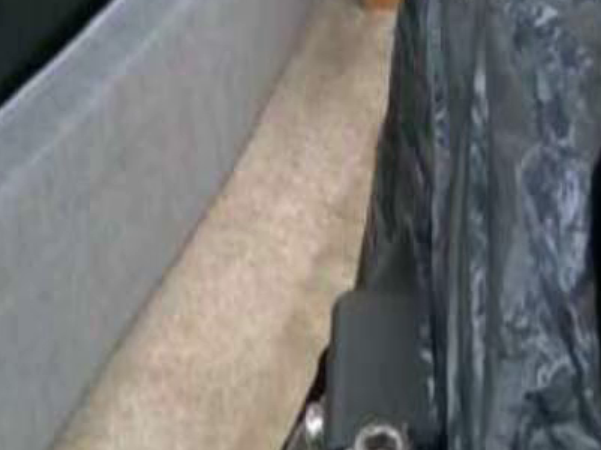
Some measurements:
camera to point x=429, y=69 distance pls
In m, please. Number only. -> 0.115
depth from camera for point x=62, y=357
In m, please. Number only. -> 0.546
Give me the range from the camera to point x=243, y=423. In m, please. Number only. -> 0.569
Depth of point x=397, y=239 from the viewer, in m? Number only. -> 0.123
Let me check the distance from point x=397, y=239 to point x=170, y=446. In m, please. Number only. -> 0.467
